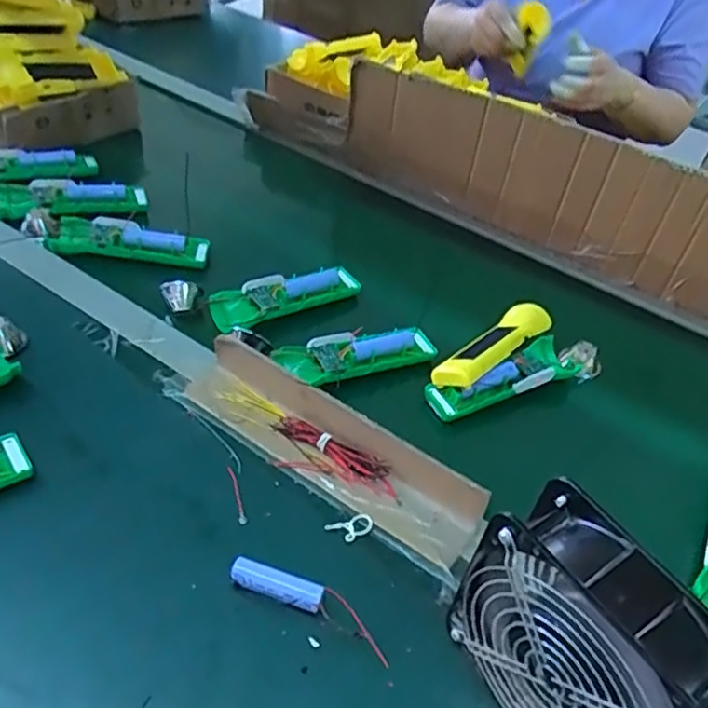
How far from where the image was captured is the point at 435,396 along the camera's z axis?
24.88 inches

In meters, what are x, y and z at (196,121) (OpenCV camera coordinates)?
(-0.246, -0.363, 1.040)

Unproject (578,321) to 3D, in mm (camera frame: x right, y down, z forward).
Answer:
(301, -43, 893)

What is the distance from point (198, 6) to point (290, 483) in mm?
1354

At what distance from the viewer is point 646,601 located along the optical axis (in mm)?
338

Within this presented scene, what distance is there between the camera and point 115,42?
1384 millimetres

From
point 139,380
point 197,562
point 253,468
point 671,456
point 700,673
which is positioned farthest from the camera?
point 671,456

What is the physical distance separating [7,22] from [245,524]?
2.623 ft

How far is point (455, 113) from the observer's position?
85.1 centimetres

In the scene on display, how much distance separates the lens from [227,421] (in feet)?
1.911

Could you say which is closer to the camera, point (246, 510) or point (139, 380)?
point (246, 510)

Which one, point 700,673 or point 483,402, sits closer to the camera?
point 700,673

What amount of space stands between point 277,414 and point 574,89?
739 mm

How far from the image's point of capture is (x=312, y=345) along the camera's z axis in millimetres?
645

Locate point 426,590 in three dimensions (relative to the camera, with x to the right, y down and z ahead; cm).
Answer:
(5.3, 17.4, 49.0)

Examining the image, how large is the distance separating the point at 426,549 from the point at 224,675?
0.174 m

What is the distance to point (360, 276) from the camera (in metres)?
1.099

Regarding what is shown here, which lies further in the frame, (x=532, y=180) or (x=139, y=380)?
(x=532, y=180)

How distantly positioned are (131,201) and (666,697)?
2.441 ft

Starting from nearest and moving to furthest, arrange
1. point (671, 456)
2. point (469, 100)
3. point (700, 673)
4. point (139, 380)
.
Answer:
point (700, 673) → point (139, 380) → point (671, 456) → point (469, 100)

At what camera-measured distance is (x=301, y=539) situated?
507mm

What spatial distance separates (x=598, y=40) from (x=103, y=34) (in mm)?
957

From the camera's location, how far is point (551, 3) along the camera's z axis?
1.190 m
